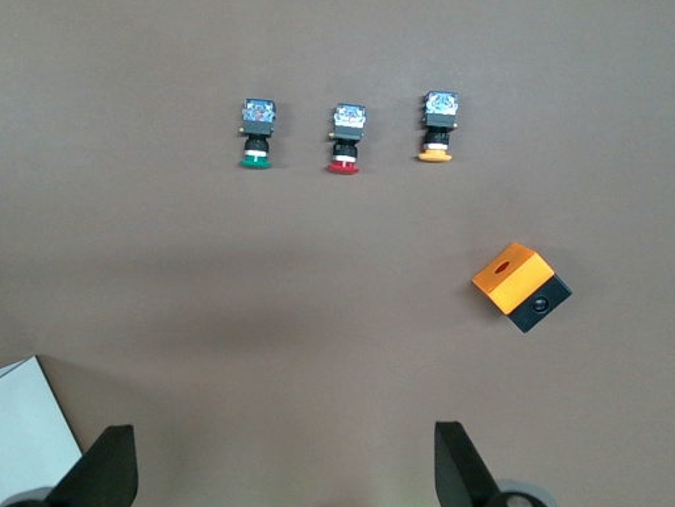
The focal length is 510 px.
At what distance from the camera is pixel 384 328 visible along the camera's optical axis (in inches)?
26.23

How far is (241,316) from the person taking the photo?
66.3 cm

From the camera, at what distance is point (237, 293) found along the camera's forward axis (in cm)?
65.7

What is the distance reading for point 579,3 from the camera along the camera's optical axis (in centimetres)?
59.0

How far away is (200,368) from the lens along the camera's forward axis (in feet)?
2.217

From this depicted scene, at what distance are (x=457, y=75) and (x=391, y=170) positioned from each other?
135 millimetres

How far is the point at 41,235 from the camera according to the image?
0.642 metres

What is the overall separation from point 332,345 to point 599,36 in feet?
1.618

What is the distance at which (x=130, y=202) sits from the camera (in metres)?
0.634

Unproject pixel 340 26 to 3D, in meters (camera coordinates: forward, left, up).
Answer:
(0.595, -0.003, 0.267)

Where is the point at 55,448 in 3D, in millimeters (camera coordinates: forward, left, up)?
(644, 365, -252)

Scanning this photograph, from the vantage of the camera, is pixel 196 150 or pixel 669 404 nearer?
pixel 196 150

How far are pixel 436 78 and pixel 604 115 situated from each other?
207 millimetres

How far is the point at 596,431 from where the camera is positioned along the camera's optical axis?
693 mm

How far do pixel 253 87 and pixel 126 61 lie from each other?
15.7 cm

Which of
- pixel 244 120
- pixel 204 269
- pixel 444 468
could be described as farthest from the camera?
pixel 204 269

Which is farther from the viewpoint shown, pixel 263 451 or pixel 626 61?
pixel 263 451

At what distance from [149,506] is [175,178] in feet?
1.533

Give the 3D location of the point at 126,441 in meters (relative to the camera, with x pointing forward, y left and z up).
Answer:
(0.144, 0.061, -0.054)

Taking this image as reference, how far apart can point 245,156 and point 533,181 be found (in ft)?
1.153

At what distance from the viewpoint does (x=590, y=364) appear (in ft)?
2.215

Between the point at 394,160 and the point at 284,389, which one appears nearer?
the point at 394,160

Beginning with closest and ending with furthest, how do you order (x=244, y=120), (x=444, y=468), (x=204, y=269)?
(x=444, y=468) < (x=244, y=120) < (x=204, y=269)
